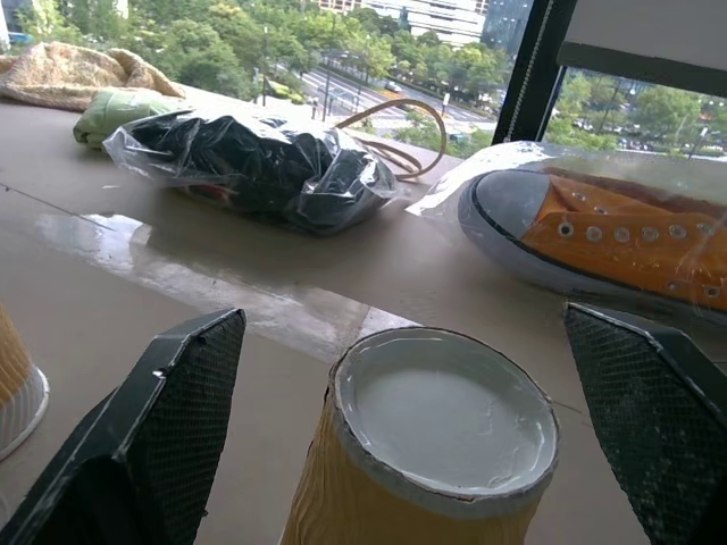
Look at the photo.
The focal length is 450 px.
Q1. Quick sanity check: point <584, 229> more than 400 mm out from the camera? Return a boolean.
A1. False

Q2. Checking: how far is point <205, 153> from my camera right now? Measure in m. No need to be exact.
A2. Approx. 0.30 m

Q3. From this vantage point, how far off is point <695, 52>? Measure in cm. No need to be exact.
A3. Approx. 50 cm

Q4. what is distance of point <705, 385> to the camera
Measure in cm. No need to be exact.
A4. Approx. 6 cm

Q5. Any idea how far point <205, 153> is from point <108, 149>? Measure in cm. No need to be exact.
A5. Approx. 6 cm

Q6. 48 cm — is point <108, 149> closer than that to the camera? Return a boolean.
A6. True

